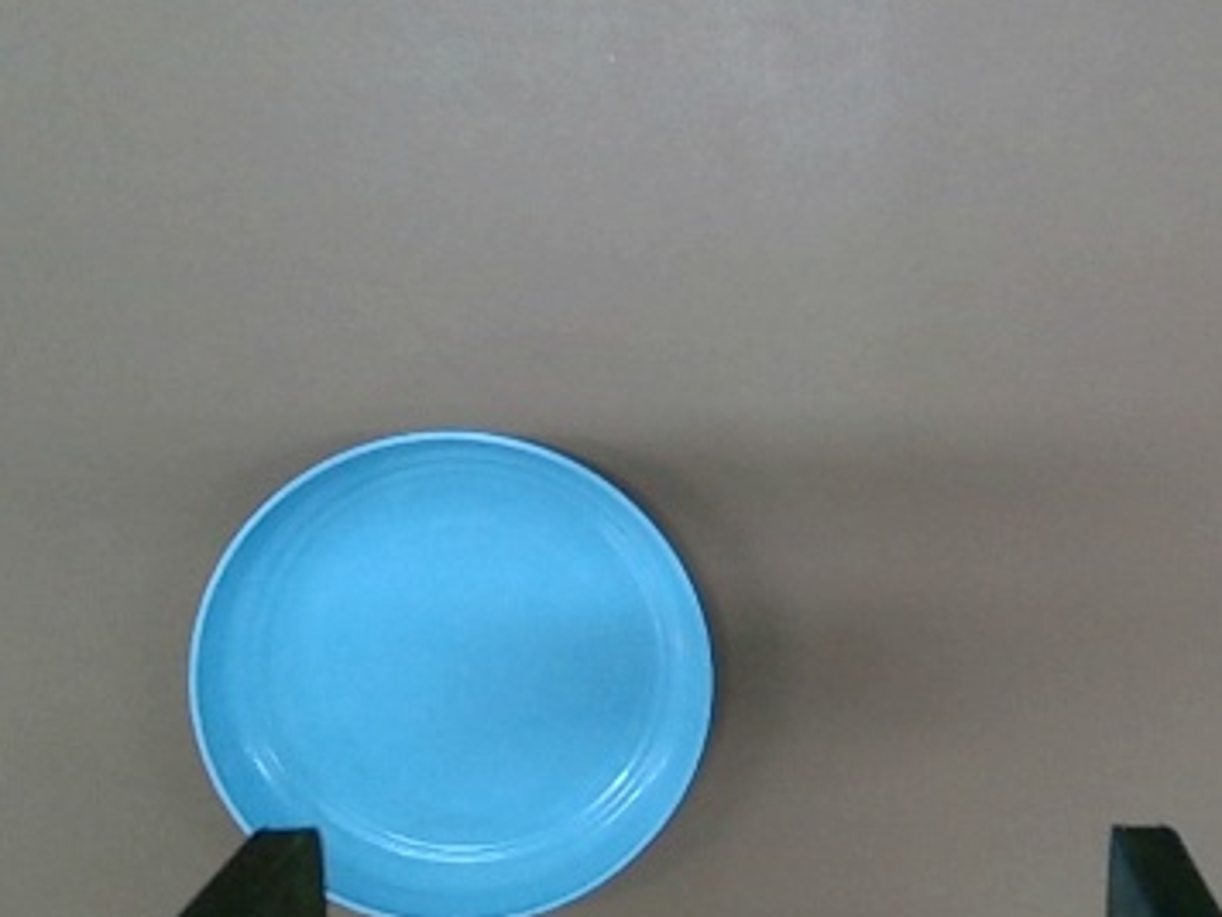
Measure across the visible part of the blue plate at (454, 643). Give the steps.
Real size ≈ 19.8 cm
Opposite edges: (272, 500), (631, 859)
Size in the image = sqrt((631 - 272)^2 + (859 - 500)^2) = 508 px
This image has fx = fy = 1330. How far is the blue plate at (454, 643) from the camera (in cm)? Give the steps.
Depth = focal length * real size / size in the image = 1330 * 19.8 / 508 = 51.8 cm
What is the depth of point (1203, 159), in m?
0.54
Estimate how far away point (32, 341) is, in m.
0.51
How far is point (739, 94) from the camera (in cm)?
51.9
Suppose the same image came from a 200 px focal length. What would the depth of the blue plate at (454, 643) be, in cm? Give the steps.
Depth = focal length * real size / size in the image = 200 * 19.8 / 508 = 7.8 cm
